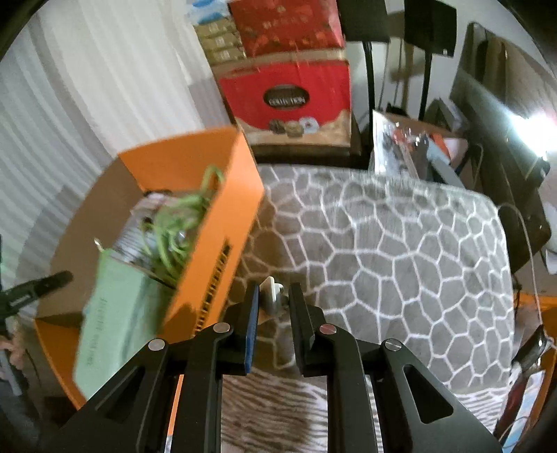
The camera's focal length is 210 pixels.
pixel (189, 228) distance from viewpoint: 8.8 in
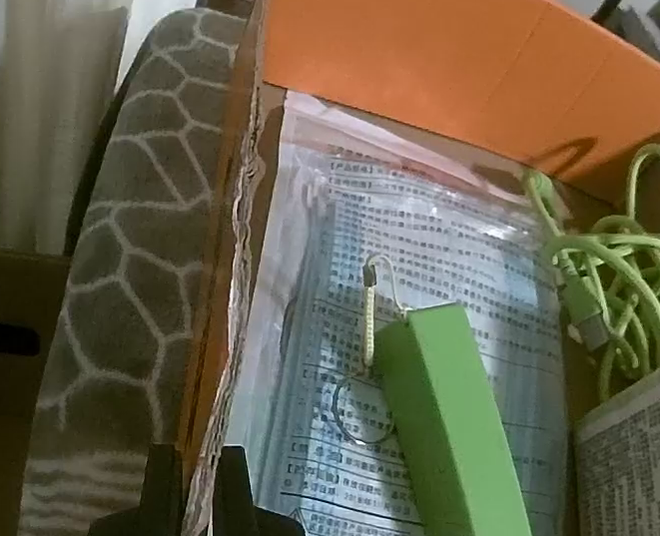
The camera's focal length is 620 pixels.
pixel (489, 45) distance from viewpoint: 10.2 in
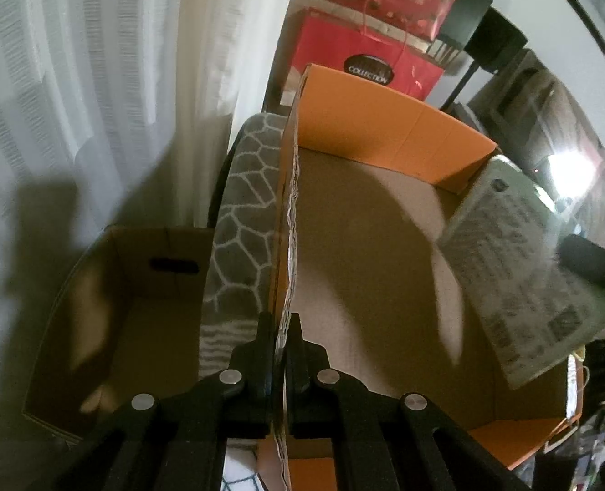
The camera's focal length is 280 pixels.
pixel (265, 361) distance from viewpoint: 3.3 in
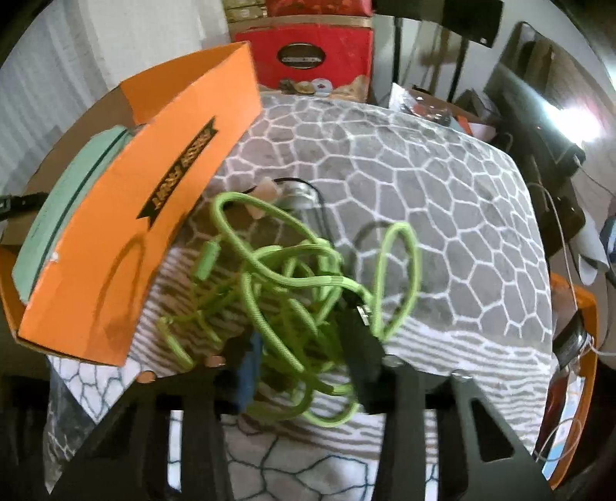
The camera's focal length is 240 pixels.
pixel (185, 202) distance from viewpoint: 6.3 in
